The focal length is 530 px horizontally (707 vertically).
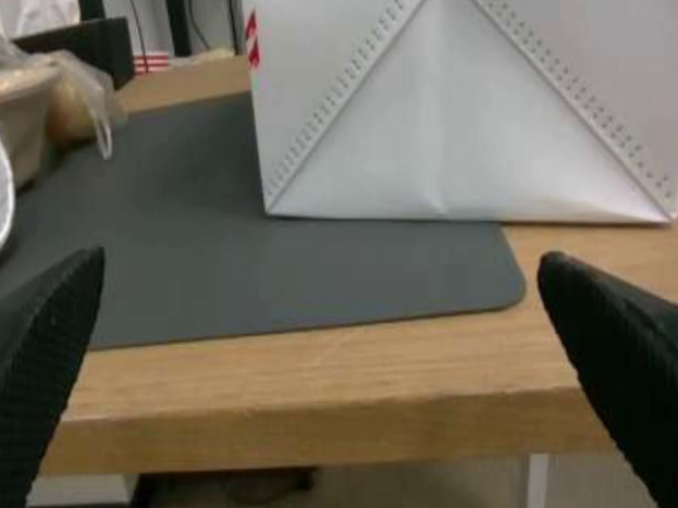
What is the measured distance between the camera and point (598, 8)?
0.214m

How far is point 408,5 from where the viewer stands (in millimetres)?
236

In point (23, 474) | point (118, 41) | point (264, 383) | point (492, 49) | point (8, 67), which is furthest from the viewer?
point (118, 41)

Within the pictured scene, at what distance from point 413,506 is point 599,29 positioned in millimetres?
994

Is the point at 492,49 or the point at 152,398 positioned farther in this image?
the point at 492,49

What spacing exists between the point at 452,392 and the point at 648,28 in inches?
5.35

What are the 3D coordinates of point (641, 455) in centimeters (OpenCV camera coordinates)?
(5.2, 2.6, 9.8)

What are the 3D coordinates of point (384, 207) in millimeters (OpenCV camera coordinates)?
(22, -17, 265)

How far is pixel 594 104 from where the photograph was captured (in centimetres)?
22.5

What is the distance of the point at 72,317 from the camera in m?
0.097

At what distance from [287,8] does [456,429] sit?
0.167 m

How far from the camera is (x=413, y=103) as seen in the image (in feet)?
0.811

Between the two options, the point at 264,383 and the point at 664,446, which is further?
the point at 264,383

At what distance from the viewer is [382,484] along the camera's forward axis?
1.150 metres

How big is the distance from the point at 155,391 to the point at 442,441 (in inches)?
3.77

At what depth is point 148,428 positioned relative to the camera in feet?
0.558

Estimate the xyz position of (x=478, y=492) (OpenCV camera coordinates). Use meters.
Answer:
(0.281, 0.365, 1.118)

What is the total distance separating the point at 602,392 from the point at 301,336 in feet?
0.348

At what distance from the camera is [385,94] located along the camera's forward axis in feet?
0.820

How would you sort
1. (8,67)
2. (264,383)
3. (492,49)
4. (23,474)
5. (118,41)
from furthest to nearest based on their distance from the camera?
1. (118,41)
2. (8,67)
3. (492,49)
4. (264,383)
5. (23,474)

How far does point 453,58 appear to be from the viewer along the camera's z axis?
9.31 inches

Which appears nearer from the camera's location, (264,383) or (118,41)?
(264,383)

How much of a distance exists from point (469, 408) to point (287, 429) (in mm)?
55
